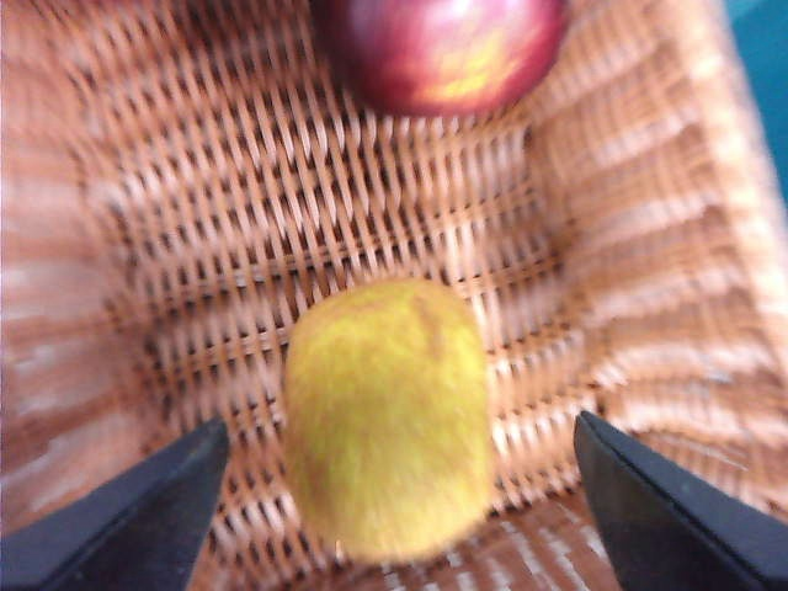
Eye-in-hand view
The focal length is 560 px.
to get to the brownish-yellow oval fruit at (388, 420), which way does the gripper go and how far on each axis
I need it in centimetres.
Answer:
Left by 0.4 centimeters, then up by 0.0 centimeters, then forward by 0.3 centimeters
Determine if the end effector, advanced 3 centimeters along its pointing direction, would still be short of the red-yellow apple at (437, 51).
Answer:
Yes
How much should the hand move in the plane at right angles to the fingers to point right at the red-yellow apple at (437, 51)? I need it in centimetres.
Answer:
Right by 0.7 centimeters, then up by 7.9 centimeters
